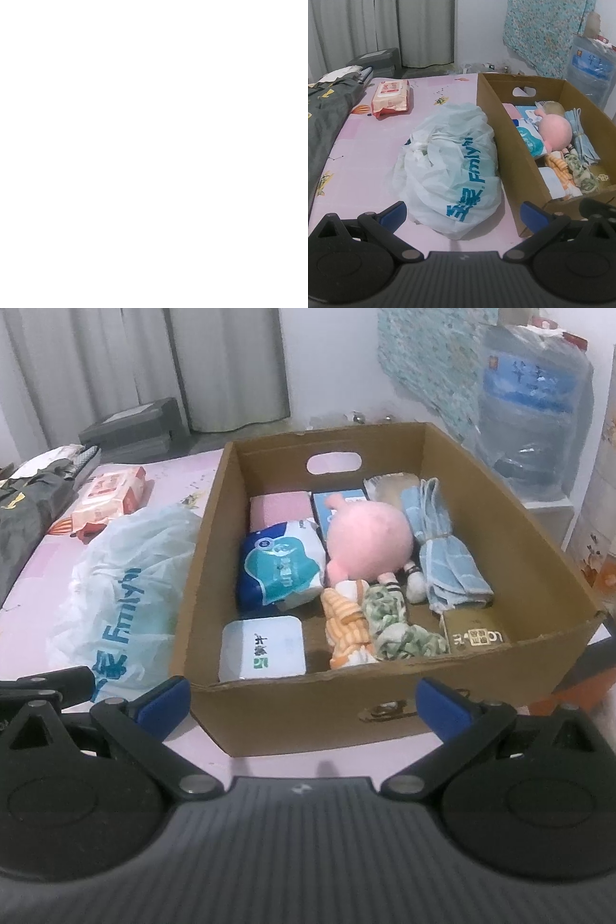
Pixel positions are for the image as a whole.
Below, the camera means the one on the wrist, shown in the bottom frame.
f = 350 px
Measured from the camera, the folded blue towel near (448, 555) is 33.9 centimeters away.
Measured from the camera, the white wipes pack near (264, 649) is 26.4 centimeters away.
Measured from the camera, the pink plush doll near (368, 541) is 33.3 centimeters away.
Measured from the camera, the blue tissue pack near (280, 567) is 35.0 centimeters away.
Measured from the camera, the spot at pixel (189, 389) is 199.6 centimeters away.
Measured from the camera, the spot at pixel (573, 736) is 7.1 centimeters away.
